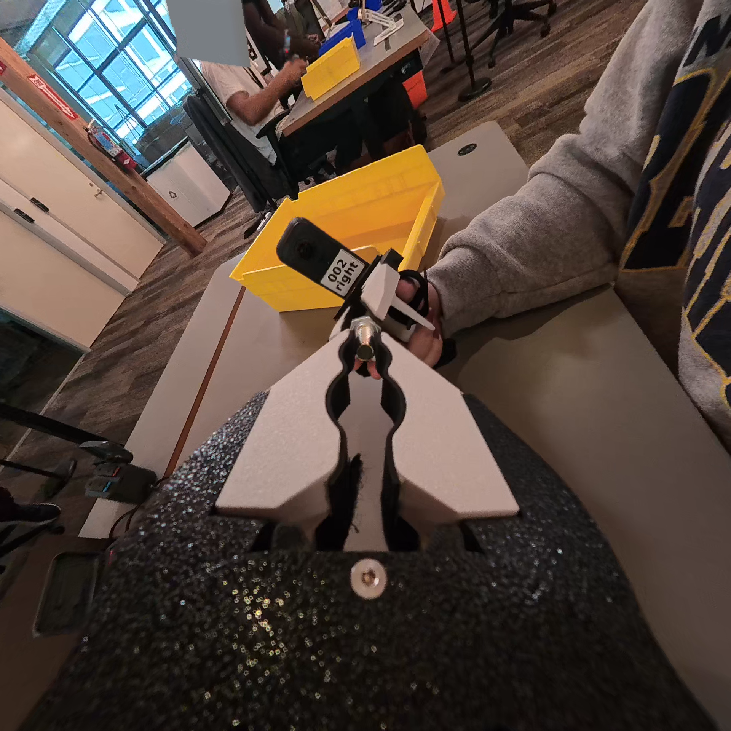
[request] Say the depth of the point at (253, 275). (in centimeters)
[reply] 47.2
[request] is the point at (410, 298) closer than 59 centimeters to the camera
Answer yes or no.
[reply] yes
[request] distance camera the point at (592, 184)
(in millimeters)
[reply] 267
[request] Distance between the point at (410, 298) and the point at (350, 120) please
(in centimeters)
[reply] 205.3
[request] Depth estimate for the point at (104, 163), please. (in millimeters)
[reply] 2753
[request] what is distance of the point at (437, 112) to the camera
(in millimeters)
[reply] 2479
